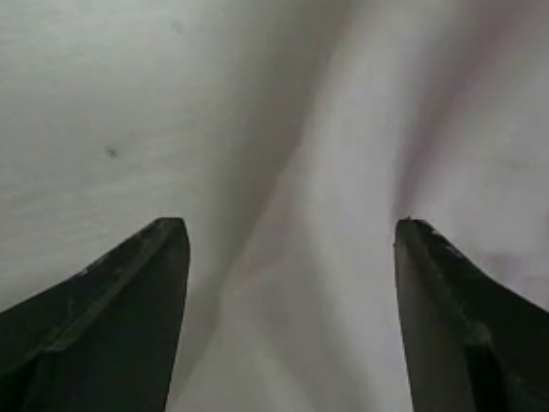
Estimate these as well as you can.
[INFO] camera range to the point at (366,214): 23 cm
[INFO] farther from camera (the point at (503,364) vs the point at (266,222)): The point at (266,222)
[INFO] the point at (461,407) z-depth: 8 cm
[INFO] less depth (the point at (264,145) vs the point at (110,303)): The point at (110,303)
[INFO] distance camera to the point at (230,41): 21 cm
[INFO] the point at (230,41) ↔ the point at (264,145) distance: 3 cm
